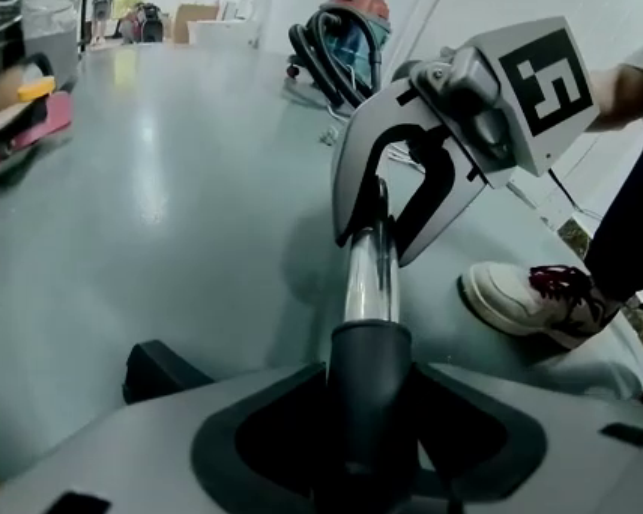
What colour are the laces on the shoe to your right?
The laces are dark red.
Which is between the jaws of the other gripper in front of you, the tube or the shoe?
Tube
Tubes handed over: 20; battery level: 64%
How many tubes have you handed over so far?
You have handed over 20 tubes so far.
Now find how far pixel (392, 194) is from the chrome tube @ (370, 281).
Roughly 11.9 inches
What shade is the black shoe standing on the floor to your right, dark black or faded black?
White
how far away is the chrome tube @ (370, 281) from the camera in this shot
Roughly 5.0 inches
